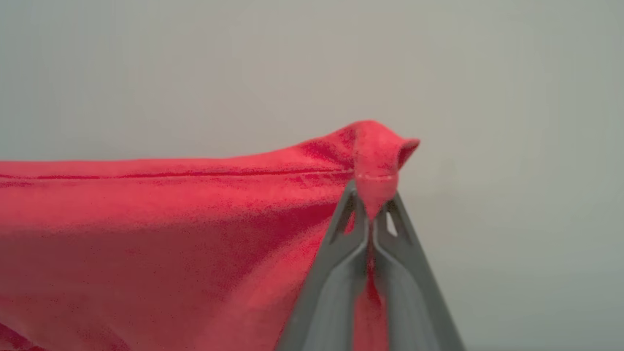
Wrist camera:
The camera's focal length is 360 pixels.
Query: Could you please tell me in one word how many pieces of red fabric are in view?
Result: One
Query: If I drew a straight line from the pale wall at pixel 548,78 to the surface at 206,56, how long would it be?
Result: 24.3 centimetres.
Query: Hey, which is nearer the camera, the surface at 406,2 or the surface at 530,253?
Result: The surface at 406,2.
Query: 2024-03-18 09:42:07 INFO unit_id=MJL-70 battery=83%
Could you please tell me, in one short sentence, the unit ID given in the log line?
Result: The unit ID in the log line is MJL-70.
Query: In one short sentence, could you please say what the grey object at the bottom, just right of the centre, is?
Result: It is the grey two-jawed gripper of the device holding the camera.
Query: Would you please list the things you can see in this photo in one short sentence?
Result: I can see a red cloth, a grey gripper and a plain pale background.
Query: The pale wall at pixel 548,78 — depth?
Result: 21.9 centimetres.
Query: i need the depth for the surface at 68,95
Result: 32.1 centimetres.
